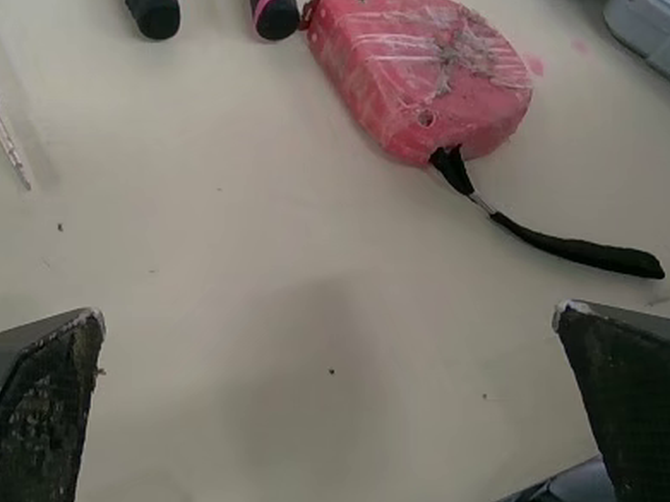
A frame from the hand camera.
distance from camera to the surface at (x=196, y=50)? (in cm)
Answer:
17.7 cm
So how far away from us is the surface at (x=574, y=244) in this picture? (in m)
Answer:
0.191 m
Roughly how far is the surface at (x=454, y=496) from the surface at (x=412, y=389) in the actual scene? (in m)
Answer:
0.024 m
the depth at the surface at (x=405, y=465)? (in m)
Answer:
0.144 m
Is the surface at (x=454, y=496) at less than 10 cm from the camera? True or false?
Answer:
False
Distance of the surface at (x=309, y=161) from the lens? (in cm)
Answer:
17.3 cm
